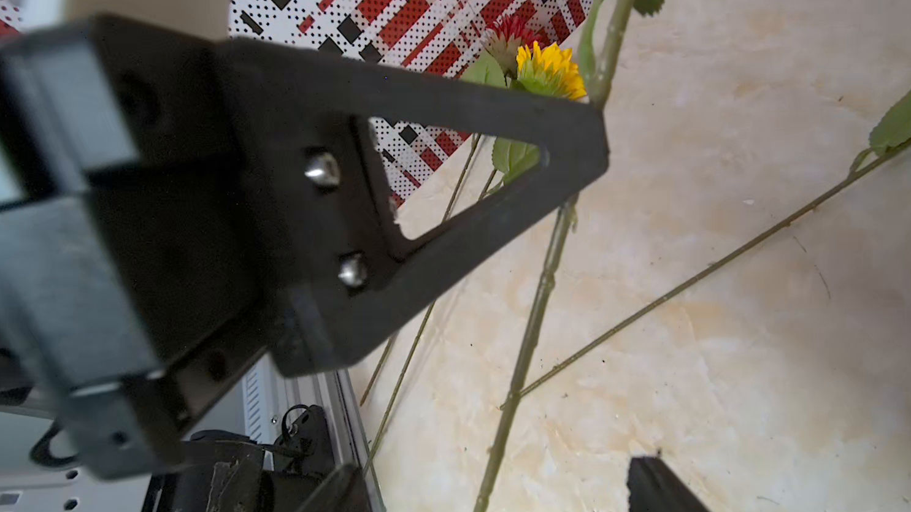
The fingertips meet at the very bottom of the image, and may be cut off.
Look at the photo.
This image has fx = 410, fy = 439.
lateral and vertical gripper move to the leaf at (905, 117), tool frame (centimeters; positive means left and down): [-28, -4]
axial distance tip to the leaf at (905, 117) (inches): 9
